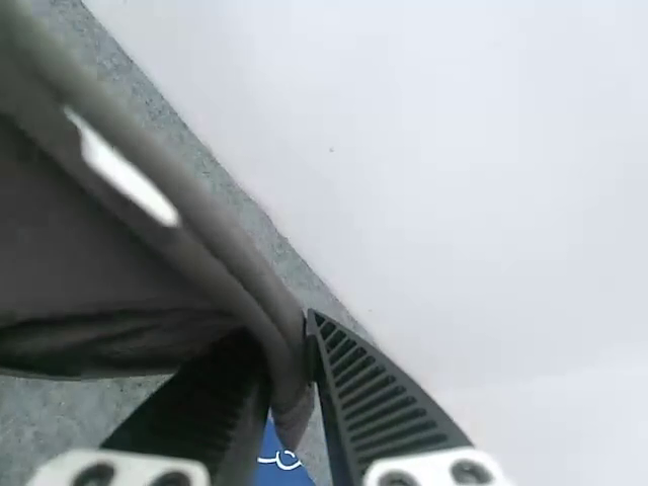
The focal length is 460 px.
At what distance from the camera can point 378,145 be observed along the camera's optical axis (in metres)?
0.486

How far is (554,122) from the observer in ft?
1.333

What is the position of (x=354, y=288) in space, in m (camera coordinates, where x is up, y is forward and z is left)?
(-0.061, 0.626, -0.029)

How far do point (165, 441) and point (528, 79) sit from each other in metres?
0.411

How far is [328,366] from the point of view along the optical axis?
107mm

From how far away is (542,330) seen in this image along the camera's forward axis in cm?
54.0

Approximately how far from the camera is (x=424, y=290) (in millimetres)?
579

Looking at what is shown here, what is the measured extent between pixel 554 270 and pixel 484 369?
19.0cm

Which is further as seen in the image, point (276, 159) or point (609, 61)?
point (276, 159)

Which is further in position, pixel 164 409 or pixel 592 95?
pixel 592 95

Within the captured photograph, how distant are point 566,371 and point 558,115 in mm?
320

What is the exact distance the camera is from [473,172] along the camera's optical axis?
462mm

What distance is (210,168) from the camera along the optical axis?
1.812 feet

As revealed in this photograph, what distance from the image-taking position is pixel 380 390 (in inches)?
3.86

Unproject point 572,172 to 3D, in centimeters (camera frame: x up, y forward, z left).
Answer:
(6.6, 42.4, -22.1)

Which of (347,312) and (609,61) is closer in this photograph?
(609,61)

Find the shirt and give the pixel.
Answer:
(153,244)

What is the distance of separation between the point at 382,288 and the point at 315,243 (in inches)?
4.21
